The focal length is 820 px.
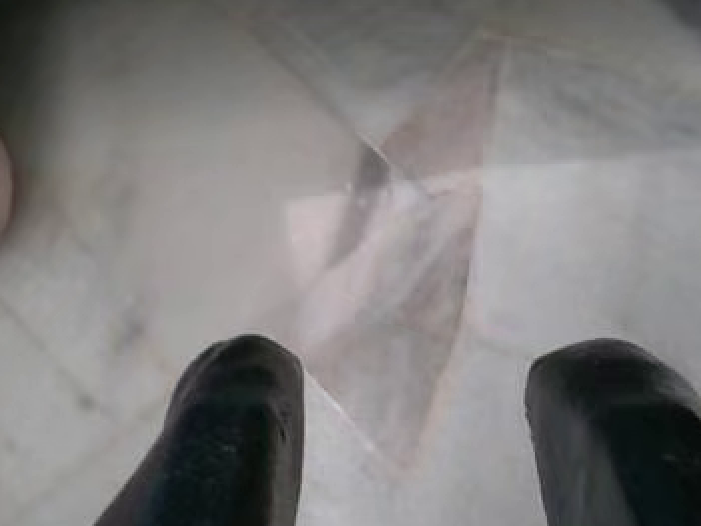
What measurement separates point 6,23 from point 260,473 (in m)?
0.822

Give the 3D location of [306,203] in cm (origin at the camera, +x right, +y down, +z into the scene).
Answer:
(-3.6, -4.8, 67.3)

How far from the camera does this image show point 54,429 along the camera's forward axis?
2.279 ft

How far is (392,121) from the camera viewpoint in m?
0.664

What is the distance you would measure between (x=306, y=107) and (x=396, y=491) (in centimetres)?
32.2

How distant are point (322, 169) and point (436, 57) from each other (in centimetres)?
12.8

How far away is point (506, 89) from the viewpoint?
647 mm

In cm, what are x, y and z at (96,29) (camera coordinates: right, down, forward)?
(-23.3, -21.4, 76.4)

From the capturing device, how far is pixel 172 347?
682 mm

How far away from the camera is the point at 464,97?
0.653 meters

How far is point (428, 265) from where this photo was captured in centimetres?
64.5

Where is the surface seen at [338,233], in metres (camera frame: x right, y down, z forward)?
(-0.010, -0.023, 0.664)

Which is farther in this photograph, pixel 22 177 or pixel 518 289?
pixel 22 177

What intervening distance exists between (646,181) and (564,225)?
0.225 ft

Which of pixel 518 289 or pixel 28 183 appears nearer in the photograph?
pixel 518 289

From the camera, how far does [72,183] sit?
0.721 meters

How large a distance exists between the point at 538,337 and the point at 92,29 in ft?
1.610

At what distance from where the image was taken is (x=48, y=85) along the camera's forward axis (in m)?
0.753

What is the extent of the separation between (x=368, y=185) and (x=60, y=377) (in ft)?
1.024

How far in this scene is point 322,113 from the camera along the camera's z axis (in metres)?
0.680
